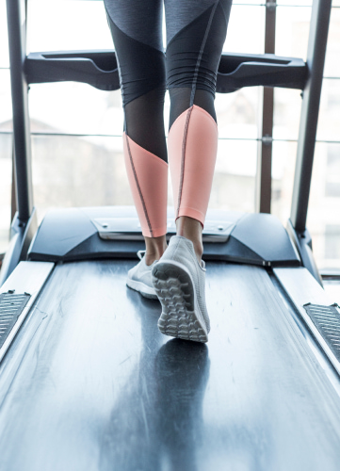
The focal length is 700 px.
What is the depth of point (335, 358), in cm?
147.8
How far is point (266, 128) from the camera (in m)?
2.896
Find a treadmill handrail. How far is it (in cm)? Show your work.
Pixel: (109, 75)
Endpoints: (24, 67), (307, 73)
Size in the image = √((307 - 24)² + (73 - 67)²) = 283 px
True size ≈ 86.0 cm
Distance from the camera = focal length × true size / size in the image = 700 × 86.0 / 283 = 212.7 cm
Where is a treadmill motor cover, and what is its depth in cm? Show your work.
Pixel: (130, 238)
Endpoints: (36, 235), (290, 240)
Size in the image = √((290 - 36)² + (240 - 235)²) = 254 px
True size ≈ 79.0 cm
Distance from the camera = focal length × true size / size in the image = 700 × 79.0 / 254 = 217.7 cm
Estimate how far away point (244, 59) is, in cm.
213.8
